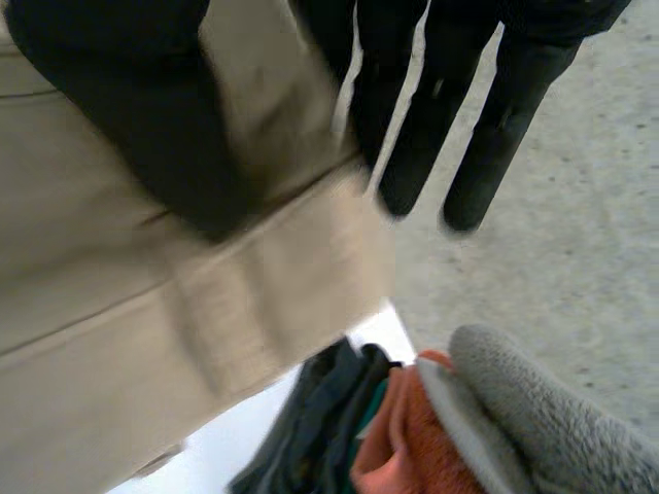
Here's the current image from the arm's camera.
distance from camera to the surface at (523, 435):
18 centimeters
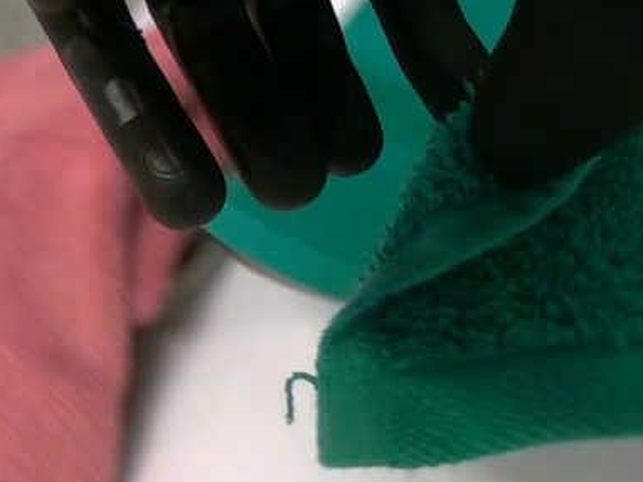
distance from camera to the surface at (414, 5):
14 centimeters
